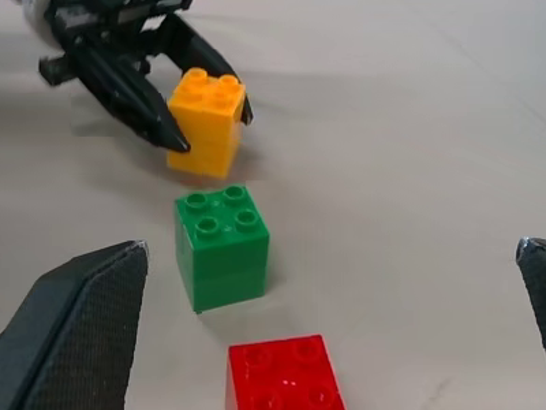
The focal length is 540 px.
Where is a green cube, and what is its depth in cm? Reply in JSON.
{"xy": [221, 233], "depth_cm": 20.2}
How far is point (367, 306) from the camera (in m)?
0.23
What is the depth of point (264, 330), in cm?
21.6
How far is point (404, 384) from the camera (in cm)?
20.2
